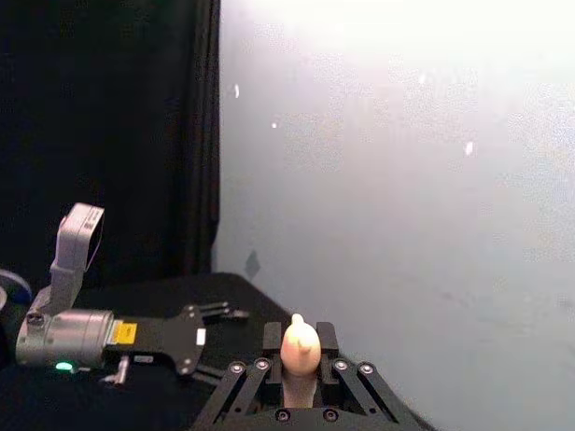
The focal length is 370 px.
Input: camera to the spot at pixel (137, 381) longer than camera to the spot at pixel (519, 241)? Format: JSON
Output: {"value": true}
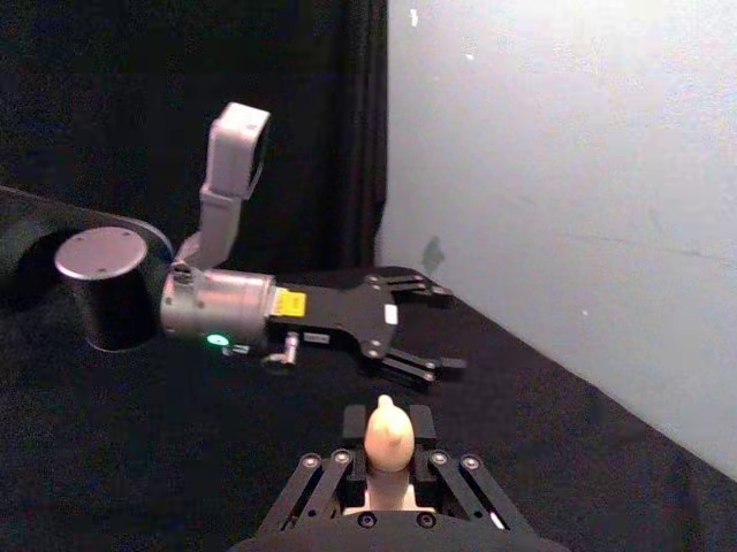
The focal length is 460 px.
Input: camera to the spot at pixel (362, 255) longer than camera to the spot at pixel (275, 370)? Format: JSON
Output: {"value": true}
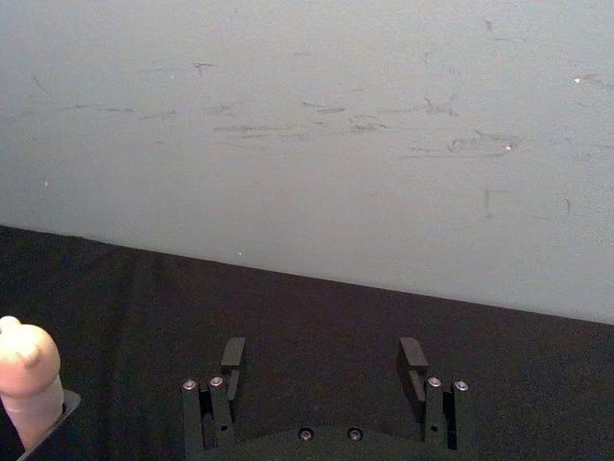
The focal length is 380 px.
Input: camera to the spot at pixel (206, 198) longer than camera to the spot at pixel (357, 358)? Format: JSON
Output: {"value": true}
